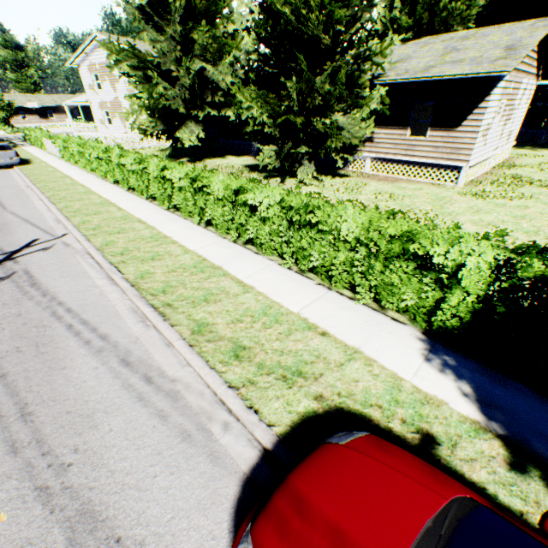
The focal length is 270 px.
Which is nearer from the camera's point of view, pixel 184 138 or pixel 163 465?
pixel 163 465

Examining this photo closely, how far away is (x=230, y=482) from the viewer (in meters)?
3.11

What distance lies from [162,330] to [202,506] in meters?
2.95

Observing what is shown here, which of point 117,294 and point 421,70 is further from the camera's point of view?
point 421,70

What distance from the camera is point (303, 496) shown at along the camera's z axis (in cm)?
220

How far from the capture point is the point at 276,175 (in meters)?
16.4

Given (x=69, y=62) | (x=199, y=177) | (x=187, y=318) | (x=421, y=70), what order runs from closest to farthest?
(x=187, y=318) → (x=199, y=177) → (x=421, y=70) → (x=69, y=62)

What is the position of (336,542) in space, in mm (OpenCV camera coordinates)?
(436, 1862, 1900)

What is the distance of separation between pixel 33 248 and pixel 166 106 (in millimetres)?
15513

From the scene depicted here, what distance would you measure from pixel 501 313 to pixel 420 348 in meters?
1.24

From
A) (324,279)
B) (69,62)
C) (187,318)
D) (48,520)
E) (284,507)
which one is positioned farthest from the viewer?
(69,62)

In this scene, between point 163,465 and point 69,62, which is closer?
point 163,465

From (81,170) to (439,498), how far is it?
926 inches

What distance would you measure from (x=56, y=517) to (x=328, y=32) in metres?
16.4

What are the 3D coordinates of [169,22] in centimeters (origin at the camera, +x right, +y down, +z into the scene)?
(-641, -1548, 1688)

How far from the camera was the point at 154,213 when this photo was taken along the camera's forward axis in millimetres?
10734

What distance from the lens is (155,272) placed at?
6.88 metres

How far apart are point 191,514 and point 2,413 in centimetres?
317

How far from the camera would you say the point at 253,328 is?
508cm

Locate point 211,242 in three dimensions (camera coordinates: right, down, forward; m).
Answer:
(-1.89, -0.95, 8.33)

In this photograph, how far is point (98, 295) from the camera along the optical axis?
6281mm

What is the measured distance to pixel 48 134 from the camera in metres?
27.9

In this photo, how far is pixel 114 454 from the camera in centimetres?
339
